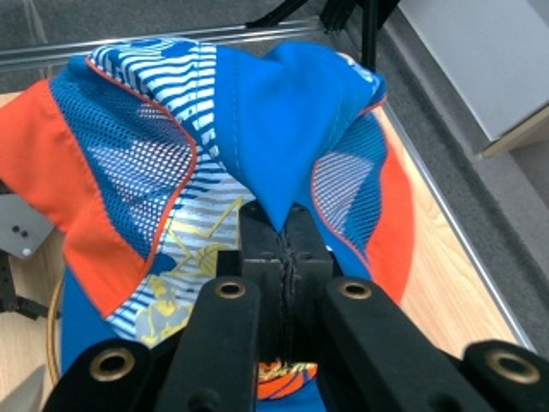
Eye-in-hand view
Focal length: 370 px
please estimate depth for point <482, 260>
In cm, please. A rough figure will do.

Approximately 131cm.

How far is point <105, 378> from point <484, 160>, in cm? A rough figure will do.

I'd say 167cm.

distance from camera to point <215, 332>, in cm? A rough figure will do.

Maybe 6cm.

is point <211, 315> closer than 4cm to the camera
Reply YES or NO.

NO

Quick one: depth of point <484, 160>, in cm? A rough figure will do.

The depth is 150cm.

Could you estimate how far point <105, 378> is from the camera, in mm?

Roughly 52mm.

